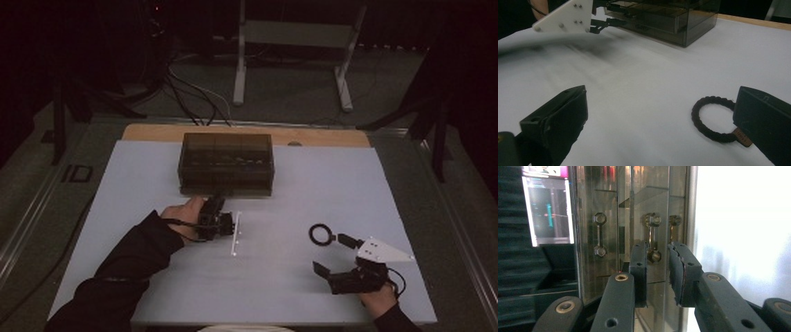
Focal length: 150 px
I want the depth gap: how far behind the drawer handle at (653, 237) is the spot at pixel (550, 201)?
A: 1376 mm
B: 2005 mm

A: 1376 mm

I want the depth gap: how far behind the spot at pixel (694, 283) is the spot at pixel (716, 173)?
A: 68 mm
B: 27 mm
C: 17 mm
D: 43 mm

D: 43 mm

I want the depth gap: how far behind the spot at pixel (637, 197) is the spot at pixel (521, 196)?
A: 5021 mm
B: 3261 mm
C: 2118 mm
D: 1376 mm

D: 1376 mm

